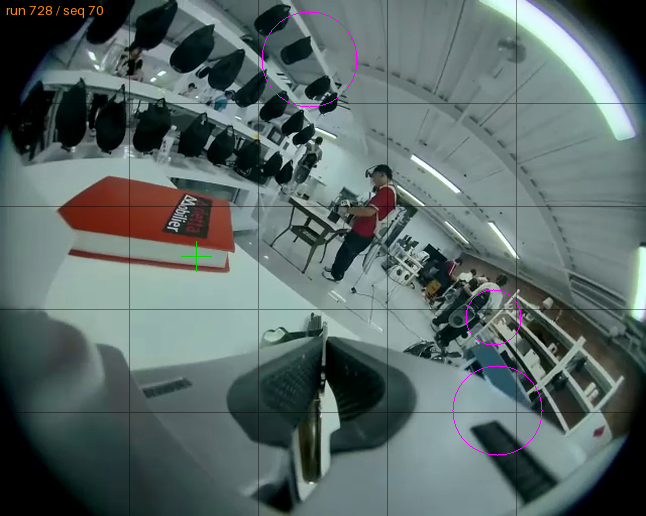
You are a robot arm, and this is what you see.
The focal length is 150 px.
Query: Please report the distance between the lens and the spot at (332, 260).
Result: Around 2.51m
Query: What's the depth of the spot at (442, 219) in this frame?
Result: Around 3.97m
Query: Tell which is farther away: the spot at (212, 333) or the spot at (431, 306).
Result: The spot at (431, 306)
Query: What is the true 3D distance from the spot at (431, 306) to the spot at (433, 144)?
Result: Around 3.98m
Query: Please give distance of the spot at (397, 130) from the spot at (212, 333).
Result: Around 4.07m
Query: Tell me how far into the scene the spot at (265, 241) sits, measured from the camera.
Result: Around 1.87m
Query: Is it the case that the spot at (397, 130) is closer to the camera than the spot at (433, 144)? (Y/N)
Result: N
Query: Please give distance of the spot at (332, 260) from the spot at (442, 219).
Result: Around 4.00m
